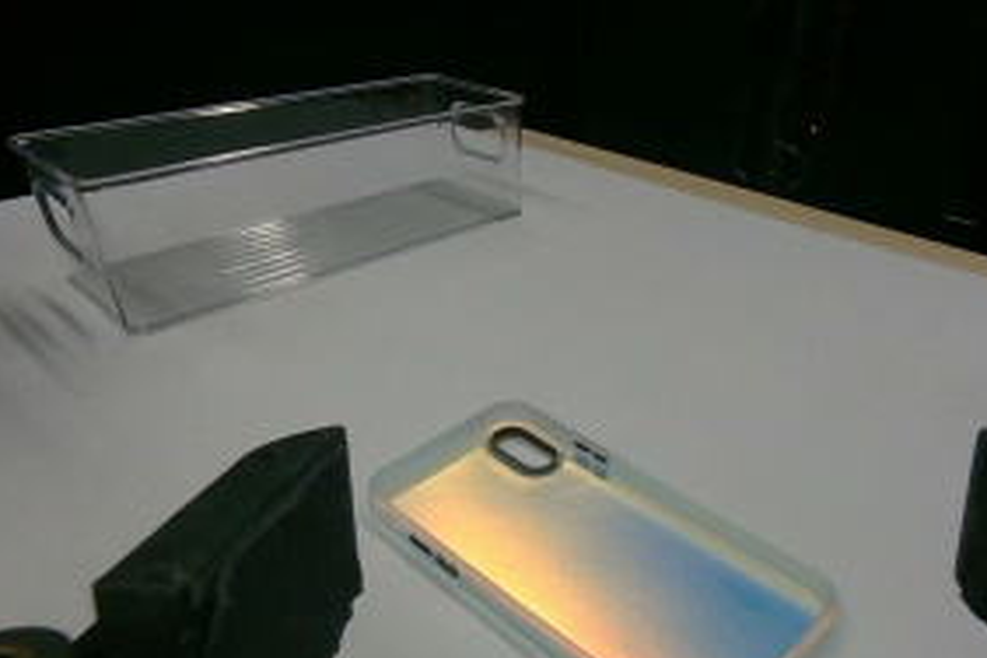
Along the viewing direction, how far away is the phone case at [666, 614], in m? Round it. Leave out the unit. 0.23
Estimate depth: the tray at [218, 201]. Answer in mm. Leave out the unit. 360
